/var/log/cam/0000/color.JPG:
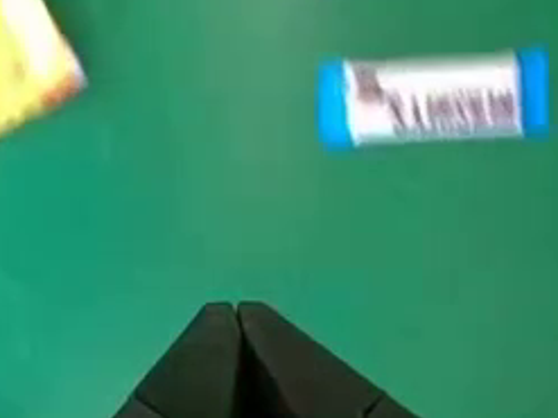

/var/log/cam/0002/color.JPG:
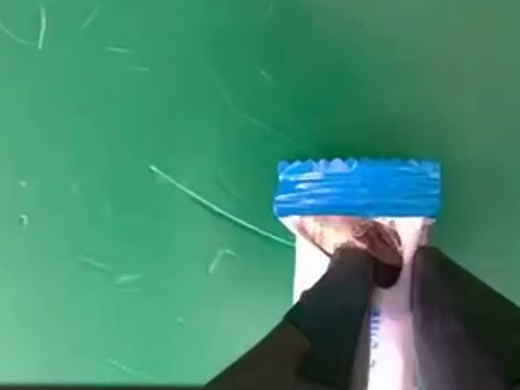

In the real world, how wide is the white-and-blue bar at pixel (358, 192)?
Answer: 0.5 inches
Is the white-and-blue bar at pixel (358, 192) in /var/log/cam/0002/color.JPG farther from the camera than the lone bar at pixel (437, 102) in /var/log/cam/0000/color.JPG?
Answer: No
